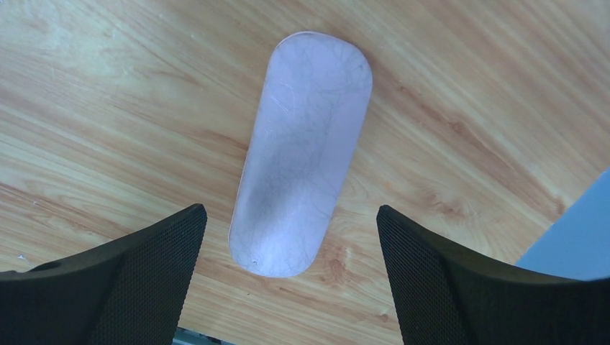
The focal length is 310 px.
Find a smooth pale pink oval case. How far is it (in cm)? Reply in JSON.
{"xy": [319, 79], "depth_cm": 16.5}
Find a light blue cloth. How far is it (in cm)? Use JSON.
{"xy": [568, 254], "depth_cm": 29.0}
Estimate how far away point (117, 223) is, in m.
0.215
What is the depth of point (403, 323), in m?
0.113
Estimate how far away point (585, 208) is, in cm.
27.6
